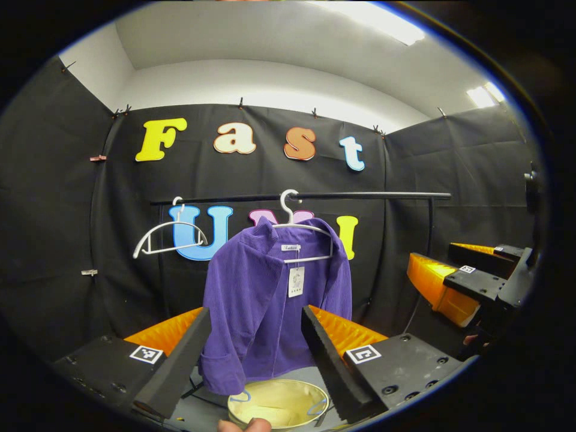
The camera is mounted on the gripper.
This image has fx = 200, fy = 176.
From the lens, point [137, 279] is about 766 millimeters away.
When point [100, 179] and point [196, 85] are compared by distance to the camera, the closer is point [100, 179].
Point [187, 279] lies at a distance from point [100, 179] of about 834 millimeters.
The distance from the camera to point [360, 175] exceeds that to point [341, 284] by 638 millimeters.
Point [311, 127] has a depth from the camera of 1109 millimeters.
